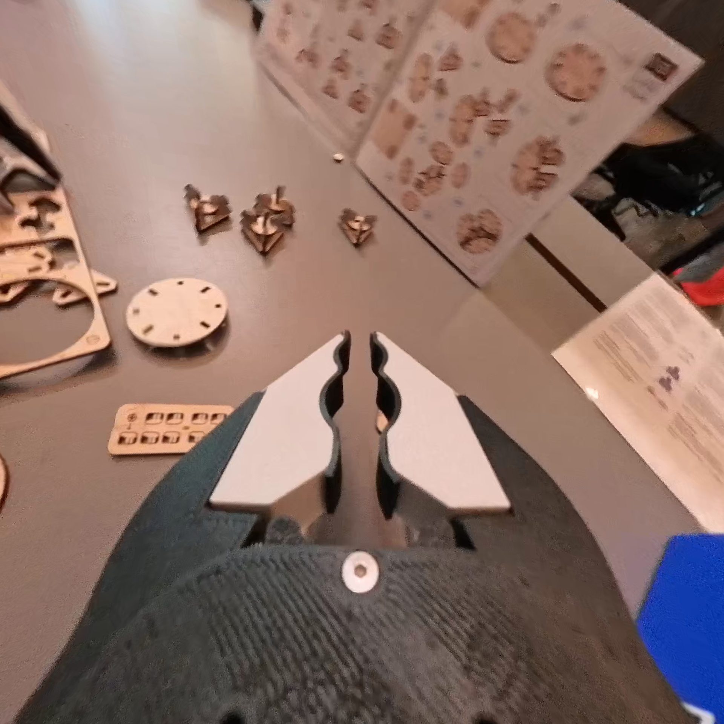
Identify the one closer to the camera: point 362,261 or point 49,299.

point 49,299

Identify the one closer to the camera: point 618,114 or point 63,470.

point 63,470

Identify the one closer to the camera: point 182,270 or point 228,422.

point 228,422

Range to point 629,4, in cm?

19.2

how far away is point 362,261 from point 618,114
(in cm)

19.0

How far off is point 629,4 from point 63,470, in cm?

41.4

How far is point 182,270 located from point 49,299, in cm?

6.8

